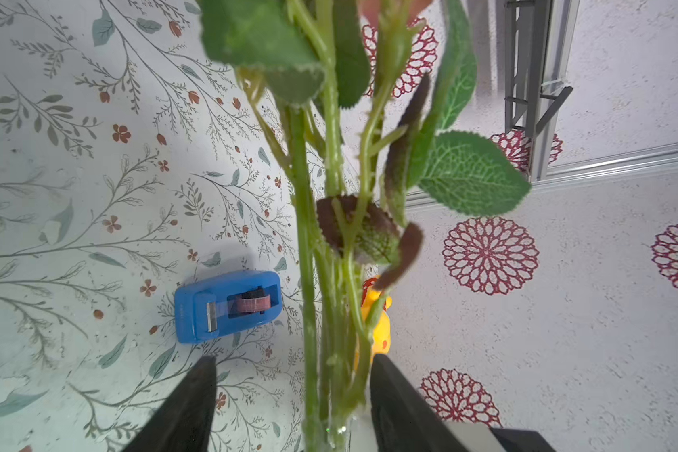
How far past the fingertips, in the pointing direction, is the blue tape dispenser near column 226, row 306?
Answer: 14.1 cm forward.
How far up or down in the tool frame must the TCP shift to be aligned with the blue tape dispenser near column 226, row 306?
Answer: It's 11.1 cm down.
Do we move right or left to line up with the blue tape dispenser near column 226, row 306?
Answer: Left, judging by the image.
